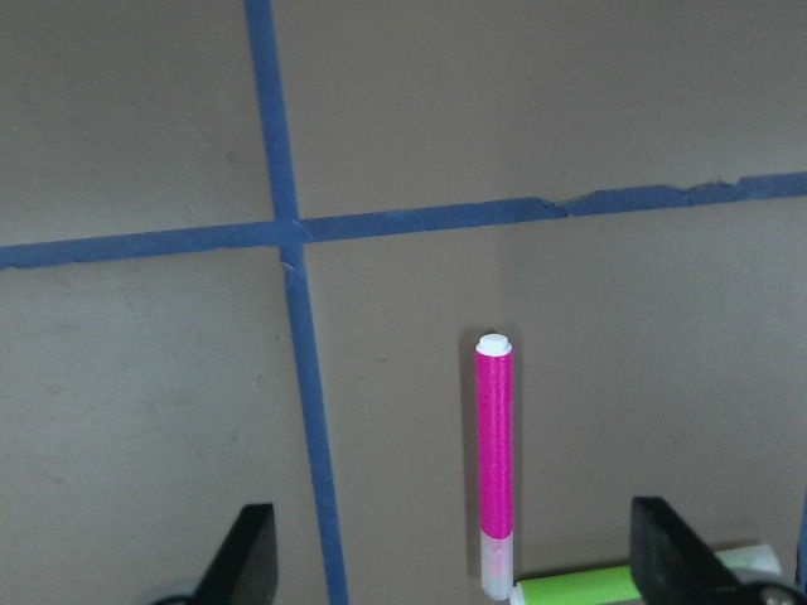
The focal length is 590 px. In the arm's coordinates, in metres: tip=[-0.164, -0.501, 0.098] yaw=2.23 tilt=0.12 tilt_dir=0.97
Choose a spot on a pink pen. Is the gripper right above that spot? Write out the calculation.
Pink pen: pixel (494, 352)
Spot straight below the gripper: (424, 379)
Gap right in the image ~ 0.030 m
Gap up in the image ~ 0.016 m
Image right, in the arm's axes = (cos(yaw), sin(yaw)) = (cos(2.23), sin(2.23)) = (-0.612, 0.790)
Image up, in the arm's axes = (-sin(yaw), cos(yaw)) = (-0.790, -0.612)
Move = gap right * image right + gap up * image up = 0.030 * (-0.612, 0.790) + 0.016 * (-0.790, -0.612) = (-0.031, 0.014) m
Goal = tip + move = (-0.164, -0.501) + (-0.031, 0.014) = (-0.195, -0.487) m
Distance to move = sqrt((-0.031)**2 + 0.014**2) = 0.034 m
Lined up (within 0.02 m)? 0.034 >= 0.02, so no
